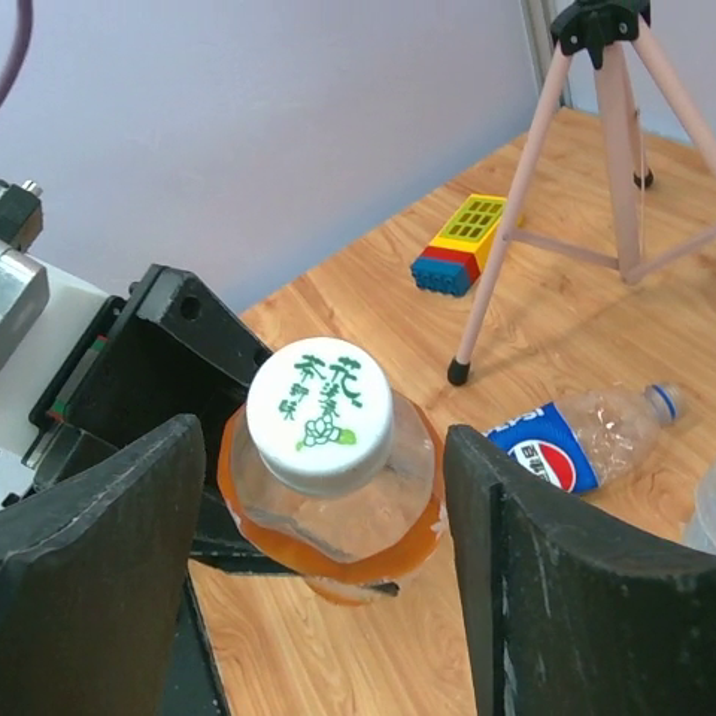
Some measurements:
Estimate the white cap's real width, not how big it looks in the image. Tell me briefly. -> That'd be about 1.1 inches.
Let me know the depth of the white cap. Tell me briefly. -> Its depth is about 5.0 inches.
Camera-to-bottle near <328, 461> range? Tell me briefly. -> It's about 4.8 inches away.
